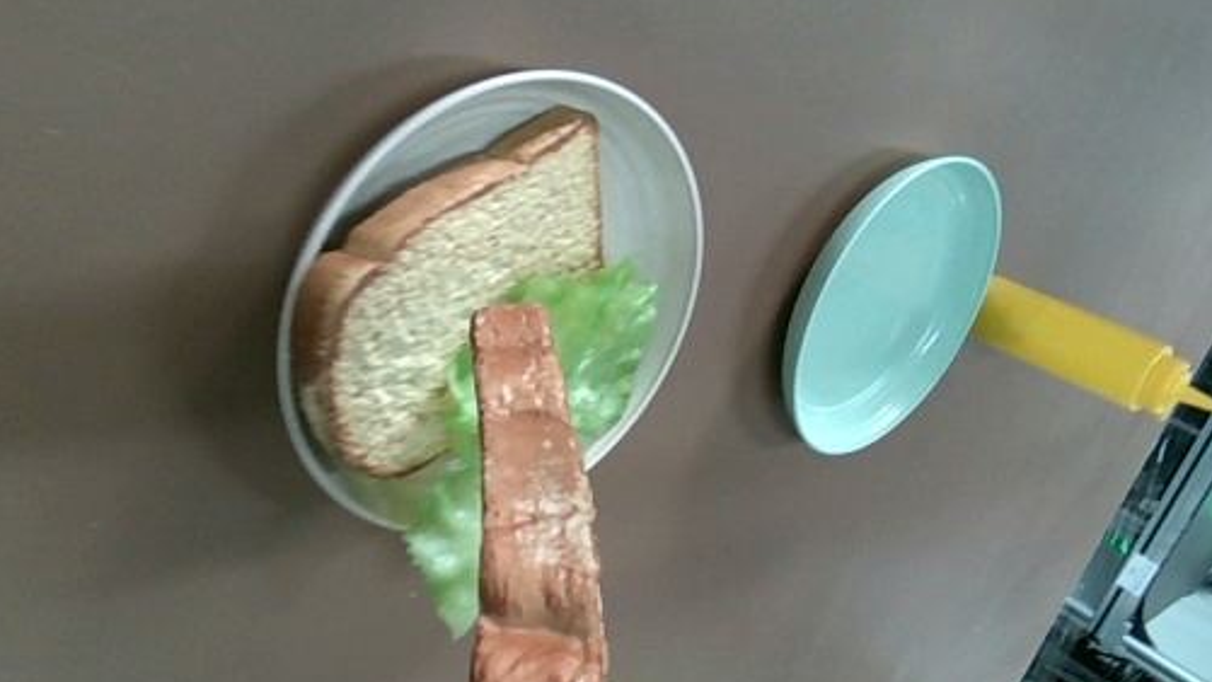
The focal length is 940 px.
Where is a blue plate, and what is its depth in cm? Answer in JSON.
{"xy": [893, 293], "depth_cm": 59.7}
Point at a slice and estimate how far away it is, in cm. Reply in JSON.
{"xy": [383, 313], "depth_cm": 30.9}
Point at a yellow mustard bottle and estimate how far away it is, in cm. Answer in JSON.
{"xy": [1087, 349], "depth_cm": 61.9}
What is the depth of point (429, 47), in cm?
31.8
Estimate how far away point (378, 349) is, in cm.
31.6
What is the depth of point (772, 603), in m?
0.716
